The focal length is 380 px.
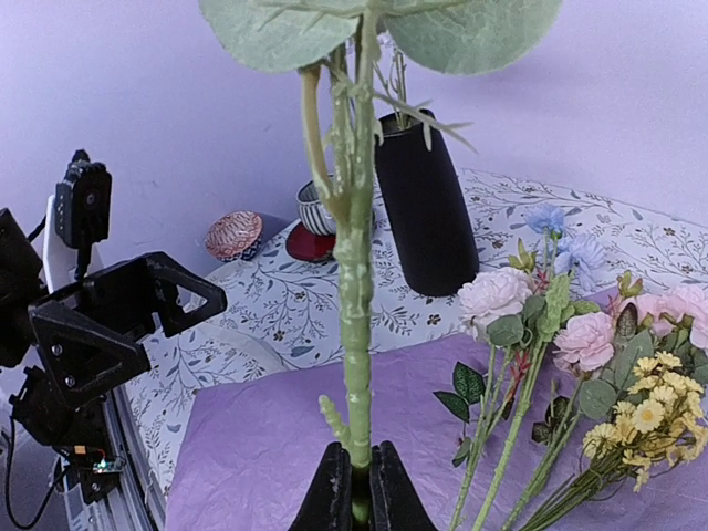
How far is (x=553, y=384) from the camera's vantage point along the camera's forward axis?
30.3 centimetres

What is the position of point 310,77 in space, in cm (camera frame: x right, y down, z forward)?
(-0.9, -3.6, 6.7)

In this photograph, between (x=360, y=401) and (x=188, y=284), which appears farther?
(x=188, y=284)

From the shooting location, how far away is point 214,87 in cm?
60.5

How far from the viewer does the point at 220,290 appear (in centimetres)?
24.6

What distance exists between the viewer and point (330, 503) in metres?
0.064

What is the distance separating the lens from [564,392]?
0.995ft

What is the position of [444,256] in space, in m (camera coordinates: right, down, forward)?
(0.098, -0.008, 0.411)

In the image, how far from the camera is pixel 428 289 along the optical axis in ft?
1.462

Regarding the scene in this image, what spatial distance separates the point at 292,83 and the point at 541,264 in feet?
1.901

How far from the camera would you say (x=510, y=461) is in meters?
0.275

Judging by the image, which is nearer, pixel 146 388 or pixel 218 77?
pixel 146 388

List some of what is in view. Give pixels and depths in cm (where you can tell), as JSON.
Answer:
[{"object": "striped cup", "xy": [313, 208]}, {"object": "pink bowl", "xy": [235, 235], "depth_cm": 67.8}]

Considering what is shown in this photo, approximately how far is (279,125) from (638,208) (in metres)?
0.661

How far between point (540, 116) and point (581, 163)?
0.094 meters

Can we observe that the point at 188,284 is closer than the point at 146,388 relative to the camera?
Yes

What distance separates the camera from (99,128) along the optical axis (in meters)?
0.499

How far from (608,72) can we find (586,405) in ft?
1.328
